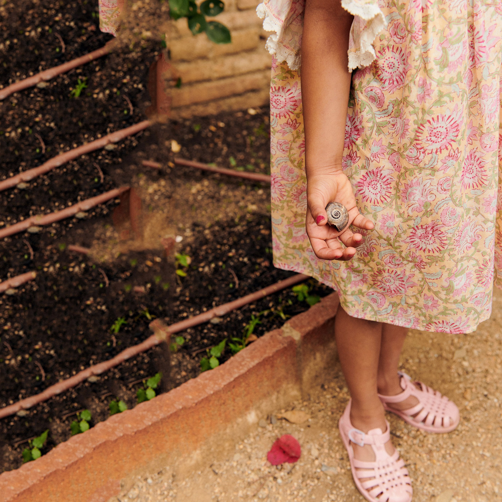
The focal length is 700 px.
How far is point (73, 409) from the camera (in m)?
1.156
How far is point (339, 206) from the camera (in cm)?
76.4
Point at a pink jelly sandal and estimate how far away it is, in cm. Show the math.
Location: (425, 407)
Endpoints: (378, 394), (457, 423)
Span in the image = sqrt((457 - 378)**2 + (423 - 394)**2) = 84 px
Physical span ~ 13.0 cm
Distance = focal length * physical span / span in the image = 700 * 13.0 / 84 = 108.3 cm
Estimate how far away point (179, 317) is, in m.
1.260
